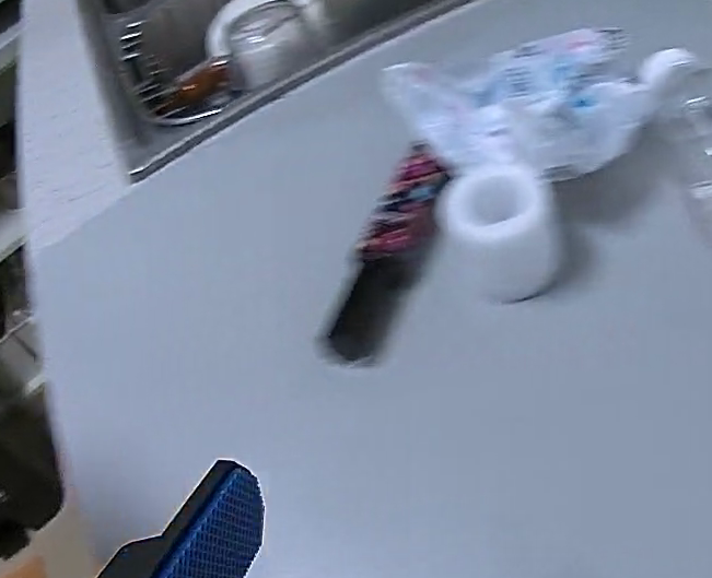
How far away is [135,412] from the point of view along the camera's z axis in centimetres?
31.9

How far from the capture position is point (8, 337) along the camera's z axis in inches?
54.16

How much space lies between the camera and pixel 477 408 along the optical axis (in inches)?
10.41

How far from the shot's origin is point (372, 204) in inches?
14.12

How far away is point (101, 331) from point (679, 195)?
32.1cm

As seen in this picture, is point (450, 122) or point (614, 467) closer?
point (614, 467)

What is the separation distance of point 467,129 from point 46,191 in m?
0.34

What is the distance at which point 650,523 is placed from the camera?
8.35 inches

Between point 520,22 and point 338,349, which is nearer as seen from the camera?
point 338,349

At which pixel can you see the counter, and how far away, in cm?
(643, 440), 23.2 cm

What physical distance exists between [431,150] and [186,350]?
0.16 meters

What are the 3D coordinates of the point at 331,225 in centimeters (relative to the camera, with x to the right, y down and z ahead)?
(-1.3, -3.3, 35.8)

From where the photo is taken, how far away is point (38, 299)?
0.40m

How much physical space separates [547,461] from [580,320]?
67 mm

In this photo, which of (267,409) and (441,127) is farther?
(441,127)

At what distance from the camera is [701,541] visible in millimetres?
201

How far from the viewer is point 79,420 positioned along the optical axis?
0.33 m

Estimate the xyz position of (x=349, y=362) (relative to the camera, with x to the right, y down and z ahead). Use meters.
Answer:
(-0.003, 0.032, 0.297)
